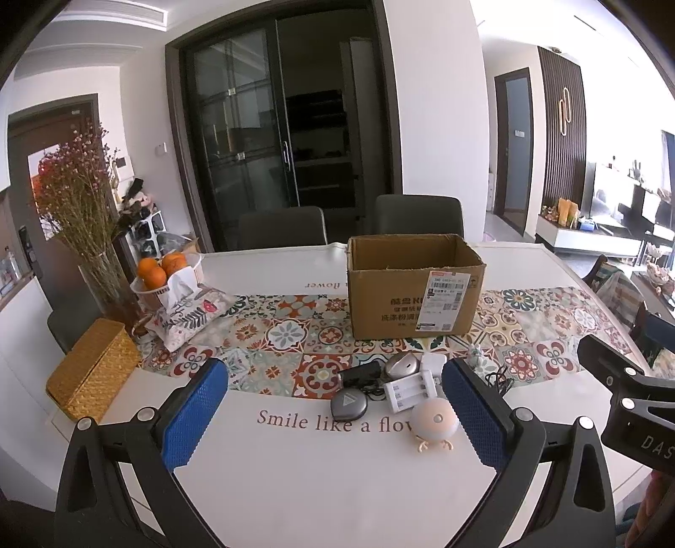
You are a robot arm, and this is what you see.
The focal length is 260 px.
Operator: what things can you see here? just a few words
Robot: cardboard box, oranges, dried flowers, woven basket, chairs, small gadgets, table
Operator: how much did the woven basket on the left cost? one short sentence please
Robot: i can't tell its price from a photo.
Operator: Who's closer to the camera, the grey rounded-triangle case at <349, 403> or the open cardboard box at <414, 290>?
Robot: grey rounded-triangle case
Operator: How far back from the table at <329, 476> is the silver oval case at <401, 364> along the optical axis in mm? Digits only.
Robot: 118
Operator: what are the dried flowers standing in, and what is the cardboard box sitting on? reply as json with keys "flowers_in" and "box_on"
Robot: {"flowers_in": "glass vase", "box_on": "patterned table runner"}
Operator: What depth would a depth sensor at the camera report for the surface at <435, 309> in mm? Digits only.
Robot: 434
